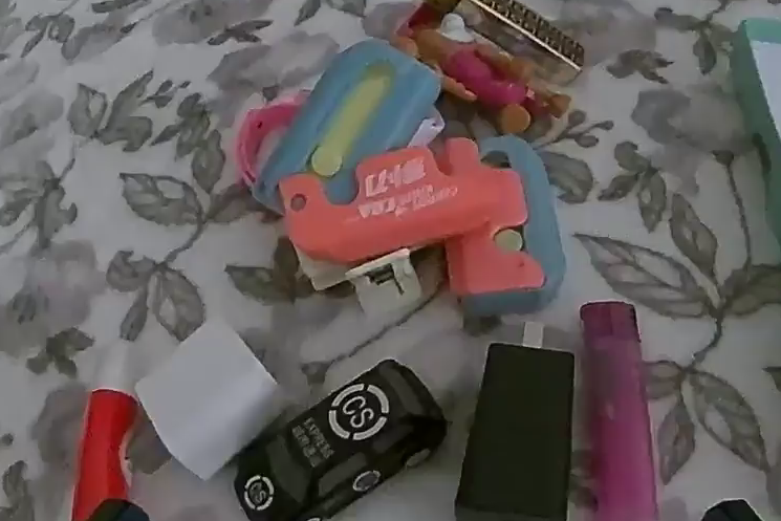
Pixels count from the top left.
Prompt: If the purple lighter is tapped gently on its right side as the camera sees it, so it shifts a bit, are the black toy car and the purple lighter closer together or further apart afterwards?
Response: Closer together

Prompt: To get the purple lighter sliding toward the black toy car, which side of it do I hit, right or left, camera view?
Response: Right

